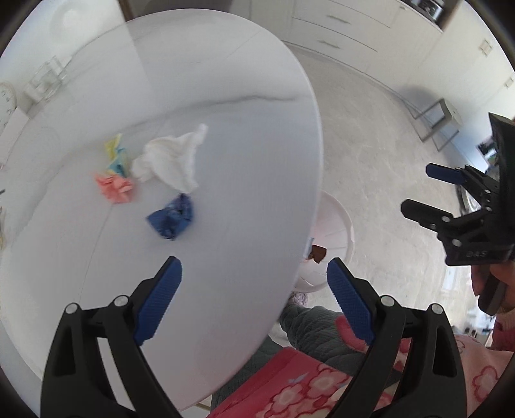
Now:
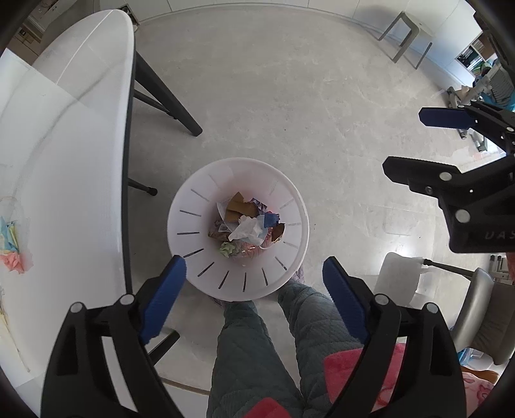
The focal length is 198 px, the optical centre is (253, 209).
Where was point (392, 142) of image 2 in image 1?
hidden
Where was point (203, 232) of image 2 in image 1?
hidden
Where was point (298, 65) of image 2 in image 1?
[346, 128]
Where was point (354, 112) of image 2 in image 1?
[379, 179]
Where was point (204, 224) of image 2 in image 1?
hidden
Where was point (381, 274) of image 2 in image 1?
hidden
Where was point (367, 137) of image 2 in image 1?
[384, 202]
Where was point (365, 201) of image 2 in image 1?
[370, 252]
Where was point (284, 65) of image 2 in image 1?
[335, 124]
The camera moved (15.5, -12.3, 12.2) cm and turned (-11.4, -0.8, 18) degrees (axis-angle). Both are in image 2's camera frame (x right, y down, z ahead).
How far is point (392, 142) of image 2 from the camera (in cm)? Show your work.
Same point in image 1: hidden, so can't triangulate
Depth ≈ 84.3 cm
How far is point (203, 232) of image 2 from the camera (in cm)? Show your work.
Same point in image 1: hidden, so can't triangulate
Depth ≈ 43.6 cm
